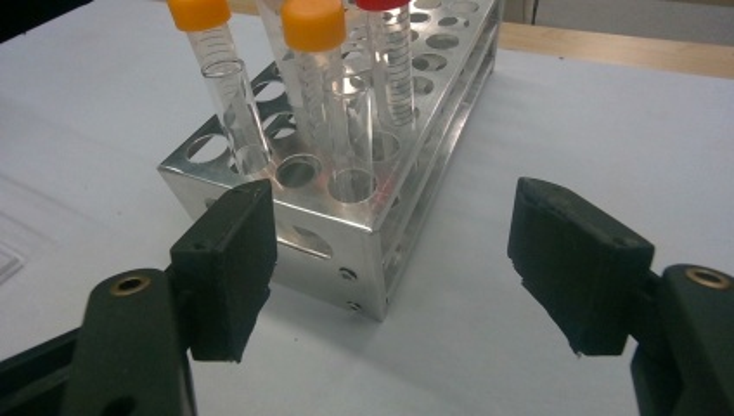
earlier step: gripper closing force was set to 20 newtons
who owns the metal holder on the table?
i can't tell who owns it from a photo.
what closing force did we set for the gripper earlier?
20 newtons
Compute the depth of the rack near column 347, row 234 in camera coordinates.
137 millimeters
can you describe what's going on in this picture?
a metal rack holding several clear tubes sits on a white surface, and some of the tubes have orange or red caps. two dark gripper fingers reach in from the left and right at the bottom of the view.
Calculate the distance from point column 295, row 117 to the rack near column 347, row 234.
69 millimeters
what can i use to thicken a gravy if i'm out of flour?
cornstarch mixed with cold water
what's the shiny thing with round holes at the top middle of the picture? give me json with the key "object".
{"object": "metal test tube rack"}
